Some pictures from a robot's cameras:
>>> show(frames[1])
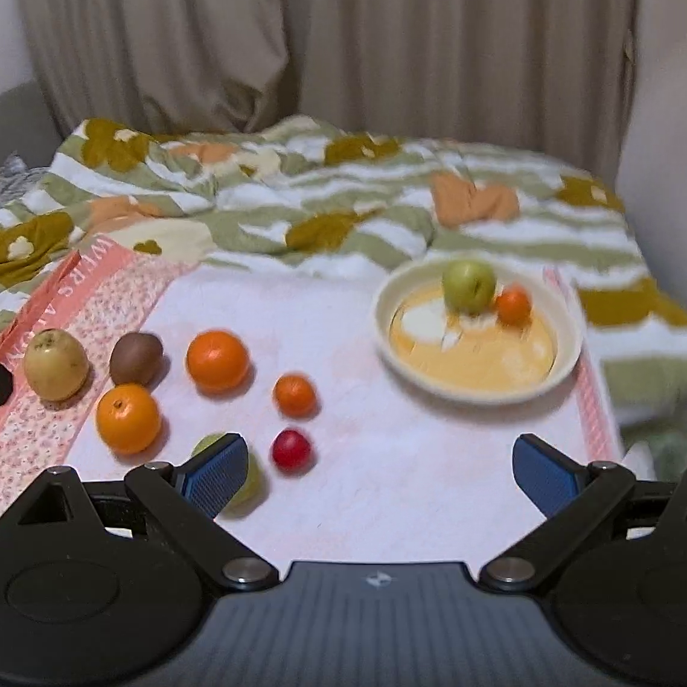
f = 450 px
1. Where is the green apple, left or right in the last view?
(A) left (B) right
B
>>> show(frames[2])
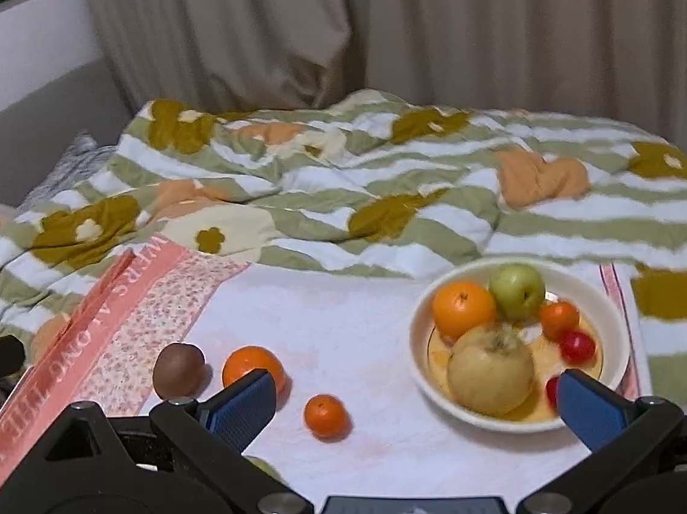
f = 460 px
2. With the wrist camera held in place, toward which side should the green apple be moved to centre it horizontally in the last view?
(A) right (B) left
B
